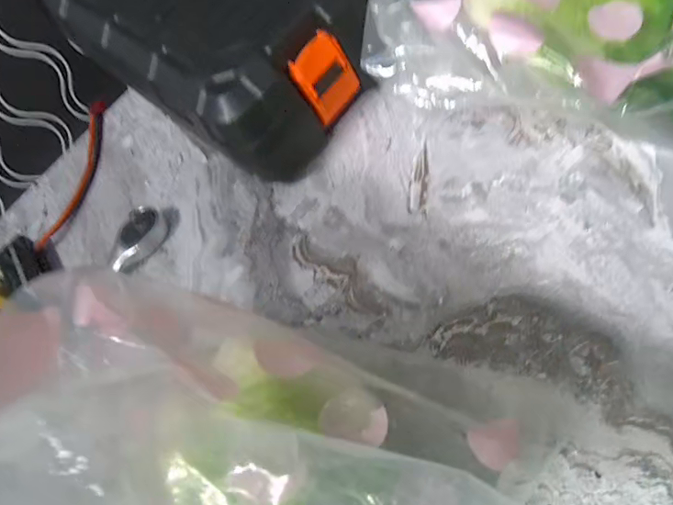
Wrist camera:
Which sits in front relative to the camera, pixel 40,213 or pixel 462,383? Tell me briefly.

Should be pixel 462,383.

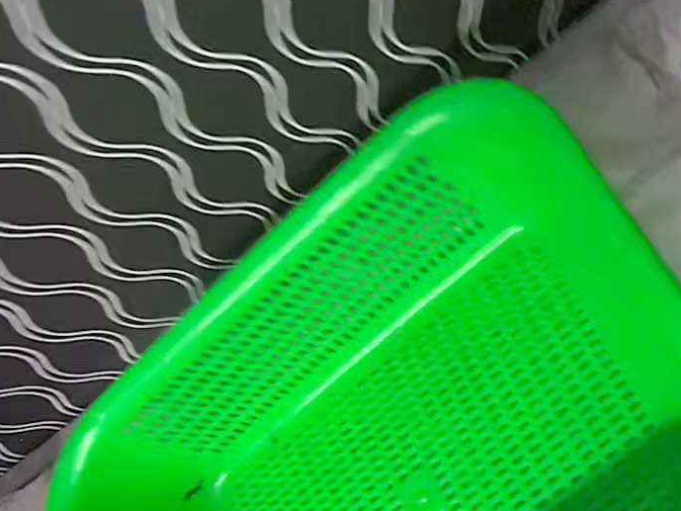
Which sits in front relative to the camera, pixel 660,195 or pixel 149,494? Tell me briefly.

Should be pixel 660,195.

